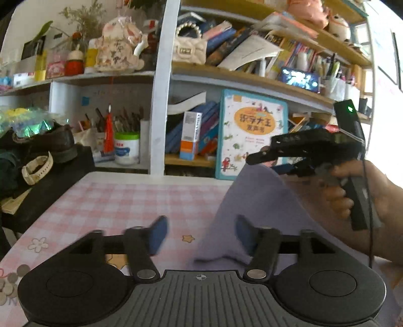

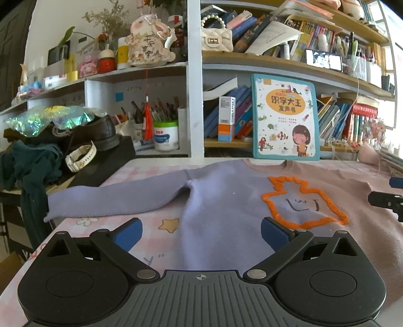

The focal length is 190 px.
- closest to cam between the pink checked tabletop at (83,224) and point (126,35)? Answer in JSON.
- {"result": "pink checked tabletop at (83,224)"}
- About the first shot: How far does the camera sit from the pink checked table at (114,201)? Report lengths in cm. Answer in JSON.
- {"result_cm": 36.1}
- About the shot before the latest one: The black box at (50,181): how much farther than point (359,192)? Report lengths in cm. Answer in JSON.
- {"result_cm": 14.9}
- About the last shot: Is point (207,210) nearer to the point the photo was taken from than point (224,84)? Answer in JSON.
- {"result": true}
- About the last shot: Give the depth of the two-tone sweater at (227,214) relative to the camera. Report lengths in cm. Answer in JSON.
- {"result_cm": 27.3}
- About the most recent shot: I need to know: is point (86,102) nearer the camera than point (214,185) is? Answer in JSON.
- {"result": false}
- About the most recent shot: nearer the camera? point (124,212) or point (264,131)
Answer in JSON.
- {"result": "point (124,212)"}
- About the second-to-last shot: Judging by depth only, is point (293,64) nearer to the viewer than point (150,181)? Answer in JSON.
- {"result": false}
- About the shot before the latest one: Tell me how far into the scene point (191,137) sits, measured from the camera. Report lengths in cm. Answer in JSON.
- {"result_cm": 55.3}
